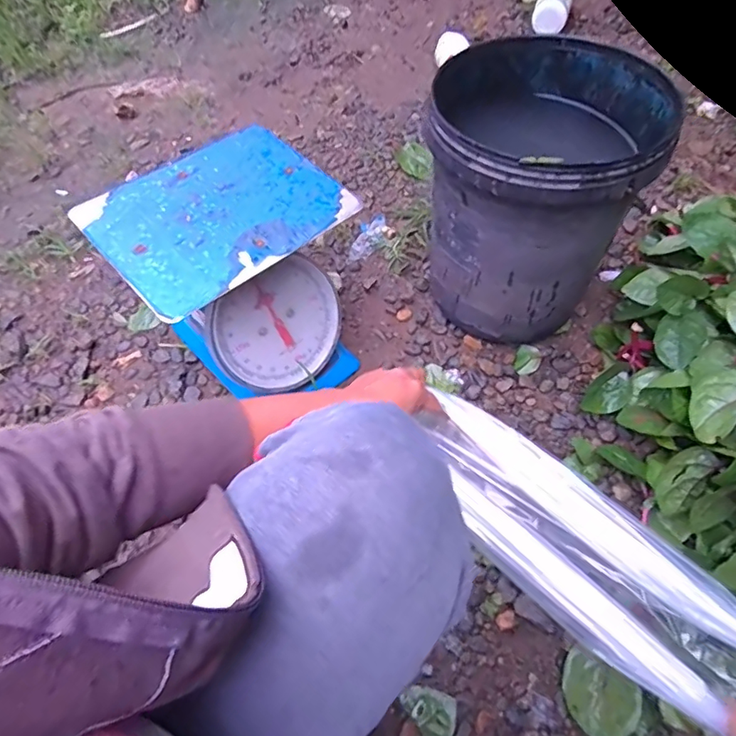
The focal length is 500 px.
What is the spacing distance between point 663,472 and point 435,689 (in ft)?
1.317

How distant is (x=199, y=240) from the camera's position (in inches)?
24.23

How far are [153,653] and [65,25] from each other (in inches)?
68.23

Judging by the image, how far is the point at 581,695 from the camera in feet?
1.946

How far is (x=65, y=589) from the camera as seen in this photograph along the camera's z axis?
0.169 metres

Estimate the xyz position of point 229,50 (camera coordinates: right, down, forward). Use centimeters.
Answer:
(-37.1, -85.0, 135.0)

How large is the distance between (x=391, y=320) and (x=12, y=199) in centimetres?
85.9

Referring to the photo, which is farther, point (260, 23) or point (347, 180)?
point (260, 23)

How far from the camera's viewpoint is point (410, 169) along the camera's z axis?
109.4 cm

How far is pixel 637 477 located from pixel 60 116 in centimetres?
143.6

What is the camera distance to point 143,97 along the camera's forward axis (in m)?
1.241

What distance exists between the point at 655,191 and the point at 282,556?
1.125 m

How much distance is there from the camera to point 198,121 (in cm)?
120.5

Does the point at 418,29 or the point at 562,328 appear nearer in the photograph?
the point at 562,328

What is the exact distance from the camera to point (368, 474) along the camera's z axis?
264mm

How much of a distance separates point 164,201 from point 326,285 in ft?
0.838

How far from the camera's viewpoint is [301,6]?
1.456m

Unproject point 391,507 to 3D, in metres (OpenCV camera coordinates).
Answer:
(0.012, 0.073, 0.263)

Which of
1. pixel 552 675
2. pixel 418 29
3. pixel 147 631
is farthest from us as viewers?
pixel 418 29

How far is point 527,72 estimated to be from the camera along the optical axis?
730mm

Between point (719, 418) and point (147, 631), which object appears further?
point (719, 418)

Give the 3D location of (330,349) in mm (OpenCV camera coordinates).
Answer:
(-60, -29, 808)

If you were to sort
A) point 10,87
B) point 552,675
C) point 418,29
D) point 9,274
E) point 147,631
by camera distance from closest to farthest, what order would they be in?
point 147,631, point 552,675, point 9,274, point 10,87, point 418,29
